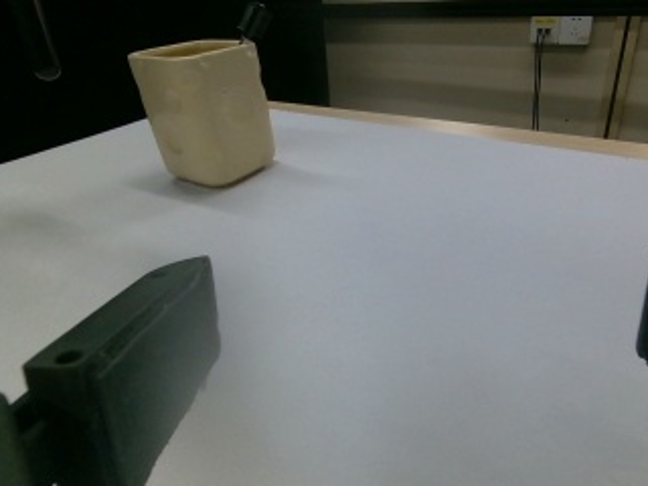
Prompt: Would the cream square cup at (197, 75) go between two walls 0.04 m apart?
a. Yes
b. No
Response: b. No

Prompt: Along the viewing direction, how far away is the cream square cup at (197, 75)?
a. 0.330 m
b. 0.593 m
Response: a. 0.330 m

